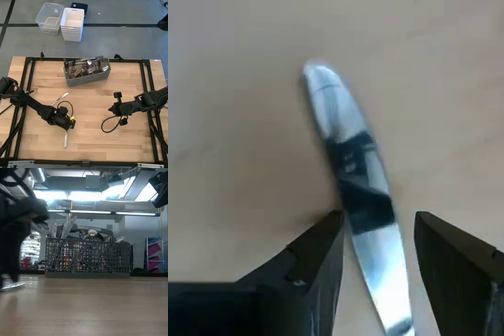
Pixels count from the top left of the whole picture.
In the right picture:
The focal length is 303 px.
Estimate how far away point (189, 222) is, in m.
0.098
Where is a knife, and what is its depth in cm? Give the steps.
Position in the image: (366, 202)
Endpoints: (341, 204), (390, 190)
Apparent size = √((390 − 341)² + (204 − 190)²) = 51 px
Real size ≈ 1.9 cm
Depth = focal length × real size / apparent size = 303 × 1.9 / 51 = 11.3 cm
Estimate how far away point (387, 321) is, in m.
0.127
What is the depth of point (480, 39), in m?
0.116
